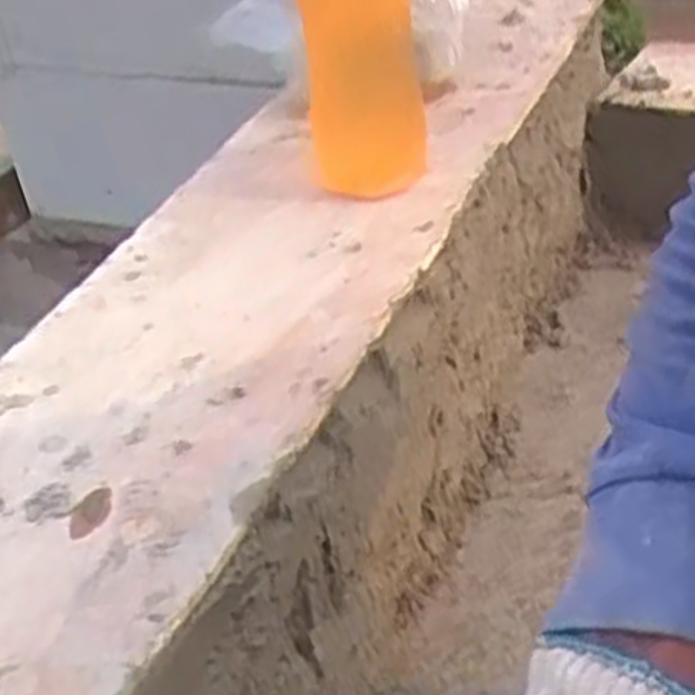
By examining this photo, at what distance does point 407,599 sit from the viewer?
2.499 feet

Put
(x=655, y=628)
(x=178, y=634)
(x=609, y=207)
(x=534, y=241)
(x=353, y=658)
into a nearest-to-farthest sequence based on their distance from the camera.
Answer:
(x=655, y=628), (x=178, y=634), (x=353, y=658), (x=534, y=241), (x=609, y=207)

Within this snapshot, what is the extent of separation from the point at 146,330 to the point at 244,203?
0.17 m

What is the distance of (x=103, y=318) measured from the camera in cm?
70.2

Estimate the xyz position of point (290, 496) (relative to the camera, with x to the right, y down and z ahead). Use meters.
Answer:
(-0.028, 0.074, 0.578)

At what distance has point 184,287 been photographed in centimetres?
72.4

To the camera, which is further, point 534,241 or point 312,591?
point 534,241

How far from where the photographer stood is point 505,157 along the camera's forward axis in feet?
2.81

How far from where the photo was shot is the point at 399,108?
0.79 meters

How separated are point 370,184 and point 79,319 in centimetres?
22.0

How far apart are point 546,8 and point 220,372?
0.58 meters

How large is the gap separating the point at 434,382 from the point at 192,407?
0.20 m

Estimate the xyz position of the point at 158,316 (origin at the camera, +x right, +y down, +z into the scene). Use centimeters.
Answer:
(-11.0, -1.7, 69.7)

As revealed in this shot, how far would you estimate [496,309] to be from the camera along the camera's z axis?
2.926 feet

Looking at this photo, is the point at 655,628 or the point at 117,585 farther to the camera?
the point at 117,585

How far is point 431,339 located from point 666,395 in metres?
0.34

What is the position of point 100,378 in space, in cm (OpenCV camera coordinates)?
(-13.4, 1.7, 64.3)

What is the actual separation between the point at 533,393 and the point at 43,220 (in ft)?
2.39

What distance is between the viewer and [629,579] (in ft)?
1.21

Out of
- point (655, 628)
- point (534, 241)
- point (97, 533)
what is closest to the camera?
point (655, 628)

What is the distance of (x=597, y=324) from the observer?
3.358 ft

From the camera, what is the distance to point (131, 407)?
62.4 cm

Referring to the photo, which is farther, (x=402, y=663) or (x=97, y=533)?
(x=402, y=663)
